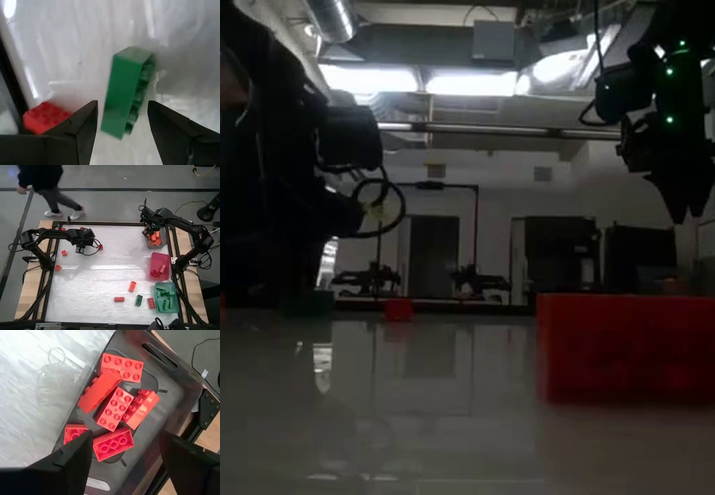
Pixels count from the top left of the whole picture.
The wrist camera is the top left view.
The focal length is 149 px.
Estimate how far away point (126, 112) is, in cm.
10.4
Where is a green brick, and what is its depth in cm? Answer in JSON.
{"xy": [126, 89], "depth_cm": 9.7}
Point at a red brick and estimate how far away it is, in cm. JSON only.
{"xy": [43, 116], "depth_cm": 16.9}
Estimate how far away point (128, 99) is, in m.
0.099
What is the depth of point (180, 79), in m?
0.111
